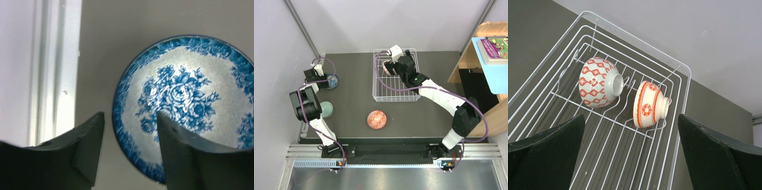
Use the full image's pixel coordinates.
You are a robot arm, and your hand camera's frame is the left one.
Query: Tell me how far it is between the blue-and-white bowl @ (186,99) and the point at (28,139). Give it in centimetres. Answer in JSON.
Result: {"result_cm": 19.4}
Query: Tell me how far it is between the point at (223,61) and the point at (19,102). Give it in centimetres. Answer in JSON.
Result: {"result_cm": 22.0}
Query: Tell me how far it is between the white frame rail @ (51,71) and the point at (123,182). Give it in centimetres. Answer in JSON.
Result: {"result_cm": 15.7}
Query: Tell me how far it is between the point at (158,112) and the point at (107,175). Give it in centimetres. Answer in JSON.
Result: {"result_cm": 10.0}
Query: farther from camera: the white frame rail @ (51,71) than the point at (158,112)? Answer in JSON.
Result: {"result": true}
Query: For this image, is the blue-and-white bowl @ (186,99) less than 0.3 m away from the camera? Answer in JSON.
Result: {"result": true}
